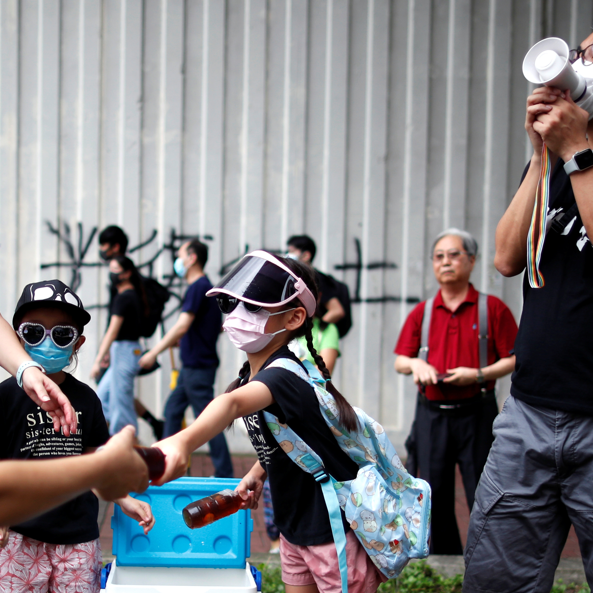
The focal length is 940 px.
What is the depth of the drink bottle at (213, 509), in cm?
282.6
